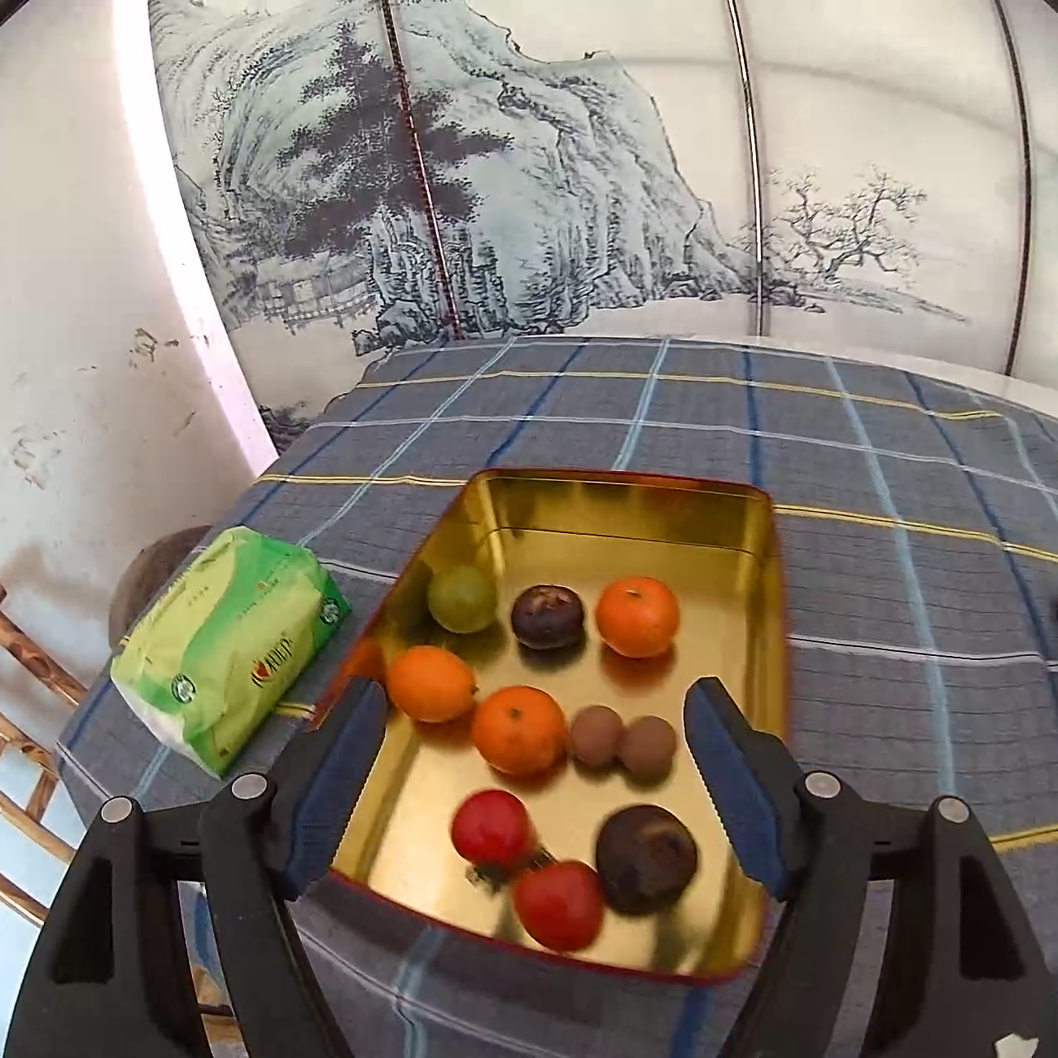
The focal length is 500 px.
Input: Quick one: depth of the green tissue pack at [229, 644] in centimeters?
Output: 21.9
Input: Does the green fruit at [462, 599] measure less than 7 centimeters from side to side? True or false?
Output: True.
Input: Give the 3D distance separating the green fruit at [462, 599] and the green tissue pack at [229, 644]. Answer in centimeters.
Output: 12.5
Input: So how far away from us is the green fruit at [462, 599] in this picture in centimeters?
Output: 25.0
